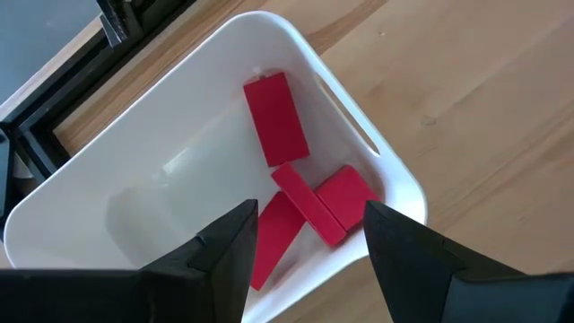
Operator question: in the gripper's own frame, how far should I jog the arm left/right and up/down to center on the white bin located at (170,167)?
103 mm to the left and 25 mm down
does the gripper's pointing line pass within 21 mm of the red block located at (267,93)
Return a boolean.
False
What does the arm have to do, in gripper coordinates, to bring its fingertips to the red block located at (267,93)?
25 mm to the left, 32 mm up and 111 mm forward
